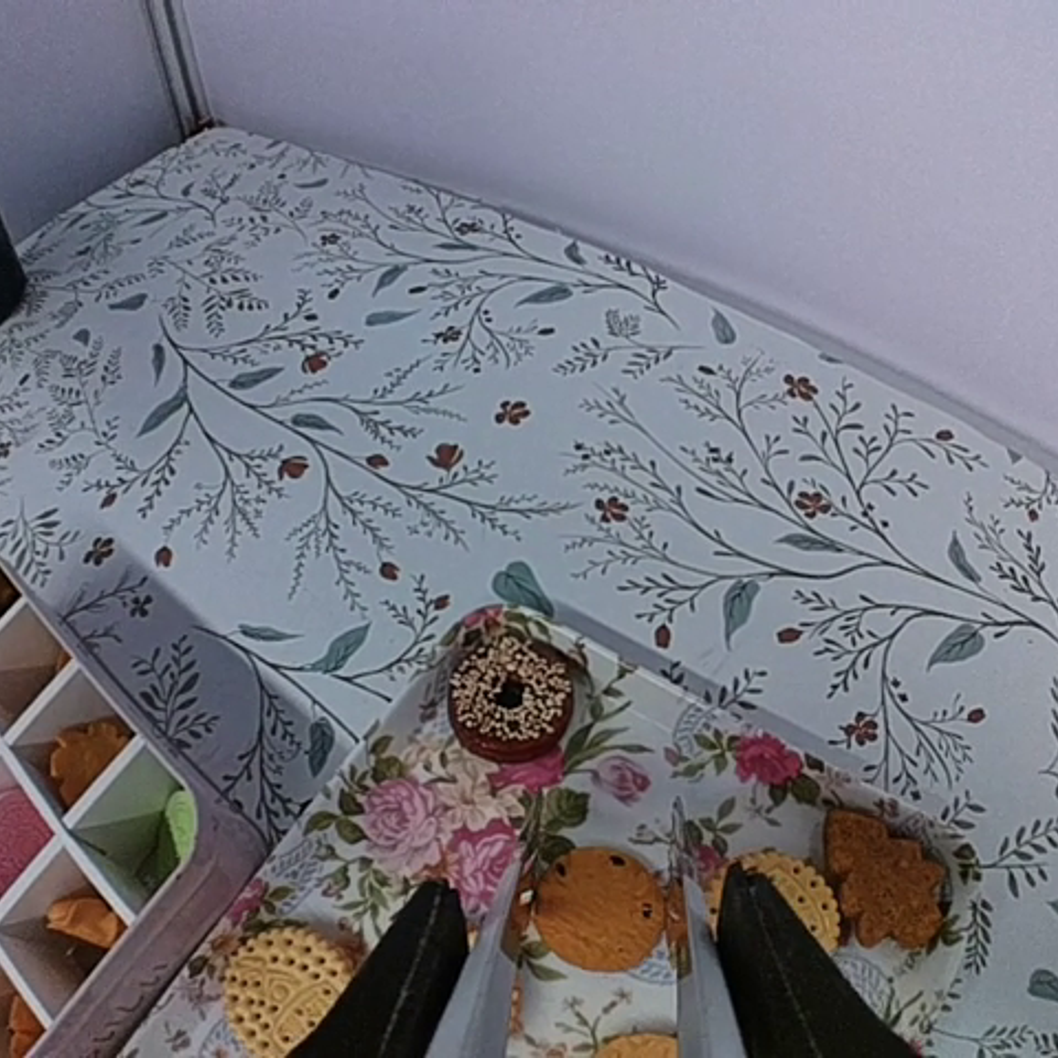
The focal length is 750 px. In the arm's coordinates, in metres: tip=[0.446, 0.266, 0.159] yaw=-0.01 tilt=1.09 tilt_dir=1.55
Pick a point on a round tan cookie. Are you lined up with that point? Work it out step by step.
Round tan cookie: pixel (285, 975)
Where the gripper would land if lowered vertically: (585, 971)
Offset right in the picture ≈ -0.095 m
Offset up in the picture ≈ -0.008 m
Picture right, in the arm's axes = (cos(yaw), sin(yaw)) = (cos(-0.01), sin(-0.01)) = (1.000, -0.010)
Picture up, in the arm's axes = (-sin(yaw), cos(yaw)) = (0.010, 1.000)
Move = offset right × picture right + offset up × picture up = -0.095 × (1.000, -0.010) + (-0.008) × (0.010, 1.000) = (-0.095, -0.007) m
New position = tip + move = (0.446, 0.266) + (-0.095, -0.007) = (0.351, 0.259) m
Length of the move = √((-0.095)² + (-0.007)²) = 0.095 m
Lined up (within 0.02 m)? 0.095 ≥ 0.02, so no
